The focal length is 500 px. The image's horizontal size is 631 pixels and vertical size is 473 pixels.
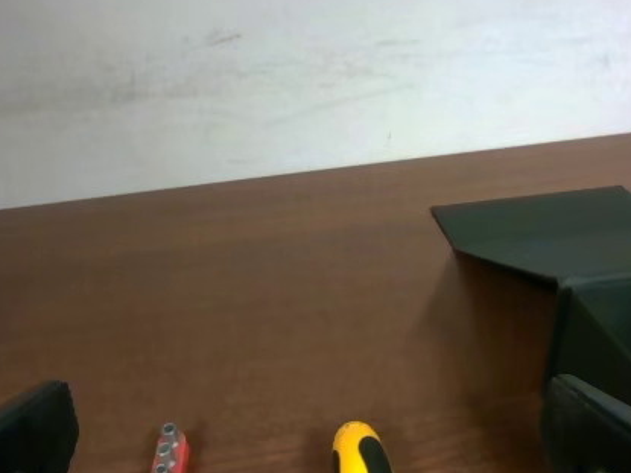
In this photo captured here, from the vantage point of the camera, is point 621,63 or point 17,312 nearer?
point 17,312

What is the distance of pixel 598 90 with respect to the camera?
0.624m

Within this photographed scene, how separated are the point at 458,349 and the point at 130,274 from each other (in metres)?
0.304

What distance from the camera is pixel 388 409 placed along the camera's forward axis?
0.306 m

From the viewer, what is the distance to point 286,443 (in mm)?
291

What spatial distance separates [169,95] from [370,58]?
9.45 inches

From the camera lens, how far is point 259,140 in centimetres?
61.7

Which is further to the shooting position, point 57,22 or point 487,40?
point 487,40

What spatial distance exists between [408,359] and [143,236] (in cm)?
32.5

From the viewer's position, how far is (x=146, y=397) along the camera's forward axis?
0.332 meters

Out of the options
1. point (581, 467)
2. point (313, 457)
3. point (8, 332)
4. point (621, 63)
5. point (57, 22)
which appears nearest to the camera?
point (581, 467)

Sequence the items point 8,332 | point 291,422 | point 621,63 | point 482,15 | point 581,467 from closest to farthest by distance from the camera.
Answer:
1. point 581,467
2. point 291,422
3. point 8,332
4. point 482,15
5. point 621,63

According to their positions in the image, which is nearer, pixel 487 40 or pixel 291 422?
pixel 291 422

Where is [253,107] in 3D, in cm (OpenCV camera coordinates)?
(-7.5, -15.6, 59.4)

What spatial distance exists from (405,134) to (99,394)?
46.1 centimetres

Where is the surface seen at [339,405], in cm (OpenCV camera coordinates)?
(1.5, 10.6, 31.3)

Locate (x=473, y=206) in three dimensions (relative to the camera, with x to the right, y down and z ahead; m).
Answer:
(0.166, -0.032, 0.520)

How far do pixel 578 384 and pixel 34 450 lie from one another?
3.68 inches

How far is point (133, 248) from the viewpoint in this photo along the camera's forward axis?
0.511 meters

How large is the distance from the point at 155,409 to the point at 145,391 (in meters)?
0.020

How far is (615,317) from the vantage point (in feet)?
0.904

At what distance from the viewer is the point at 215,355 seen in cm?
36.2

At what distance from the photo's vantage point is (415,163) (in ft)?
2.082
